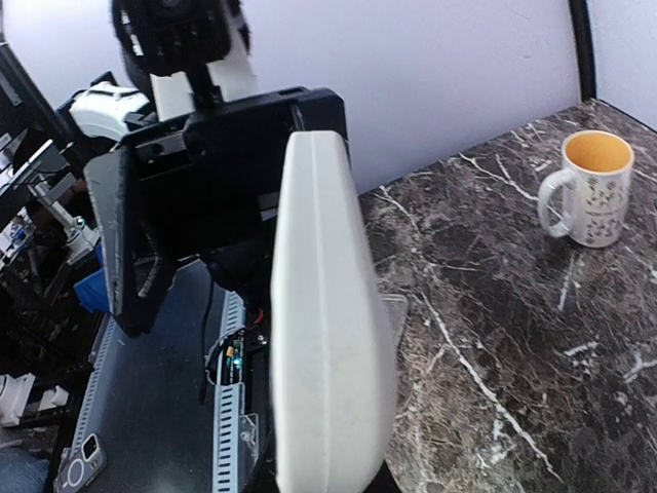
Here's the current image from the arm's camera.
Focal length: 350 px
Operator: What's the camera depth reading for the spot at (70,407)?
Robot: 0.550 m
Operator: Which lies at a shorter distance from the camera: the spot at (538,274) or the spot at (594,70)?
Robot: the spot at (538,274)
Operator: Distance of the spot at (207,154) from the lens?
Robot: 0.147 m
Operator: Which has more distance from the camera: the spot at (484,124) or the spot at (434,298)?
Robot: the spot at (484,124)
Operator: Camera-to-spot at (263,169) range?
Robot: 0.162 m
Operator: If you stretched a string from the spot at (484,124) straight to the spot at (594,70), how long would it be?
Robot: 0.303 m
